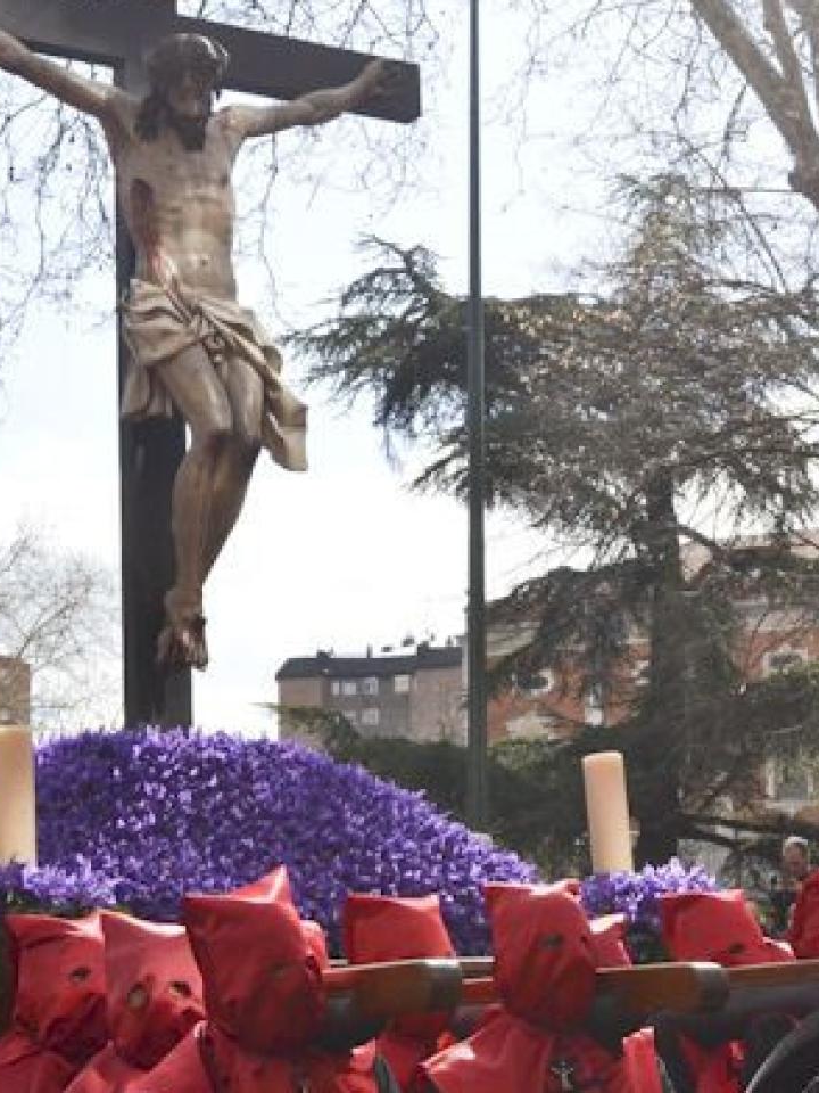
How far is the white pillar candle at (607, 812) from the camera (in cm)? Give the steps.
Opposite edges: (601, 752), (614, 873)
True size ≈ 32.1 cm
Size in pixels = √((614 - 601)² + (873 - 752)²) = 122 px
Focal length ≈ 2330 px
Distance from the camera = focal length · true size / size in pixels = 2330 · 32.1 / 122 = 613.1 cm
